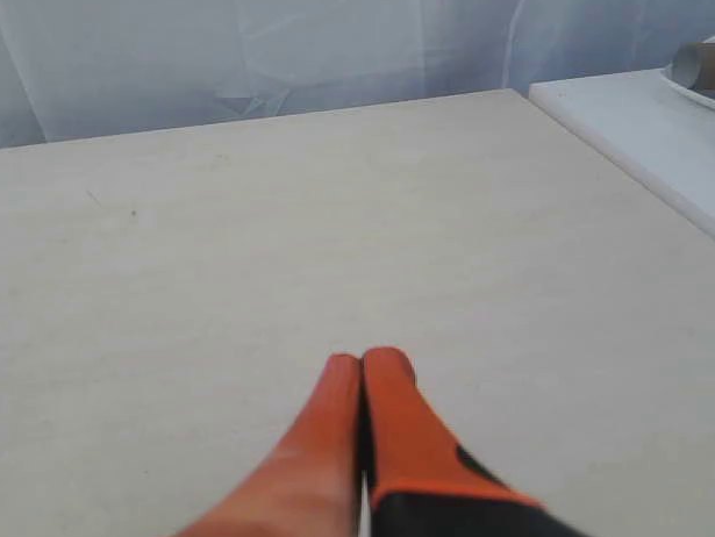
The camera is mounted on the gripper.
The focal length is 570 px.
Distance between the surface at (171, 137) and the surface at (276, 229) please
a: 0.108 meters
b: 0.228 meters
b
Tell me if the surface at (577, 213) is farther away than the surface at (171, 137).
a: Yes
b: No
b
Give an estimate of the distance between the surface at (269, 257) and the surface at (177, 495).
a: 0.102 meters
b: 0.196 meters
b
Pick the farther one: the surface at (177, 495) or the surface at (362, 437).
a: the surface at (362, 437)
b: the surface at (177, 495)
b
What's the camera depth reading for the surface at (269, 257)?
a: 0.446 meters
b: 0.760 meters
a
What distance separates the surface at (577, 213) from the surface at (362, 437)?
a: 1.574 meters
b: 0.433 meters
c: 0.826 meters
b
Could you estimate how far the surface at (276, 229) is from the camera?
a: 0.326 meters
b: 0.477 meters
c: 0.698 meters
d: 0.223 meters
b
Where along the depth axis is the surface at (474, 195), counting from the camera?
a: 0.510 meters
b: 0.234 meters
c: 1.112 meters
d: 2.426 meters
a
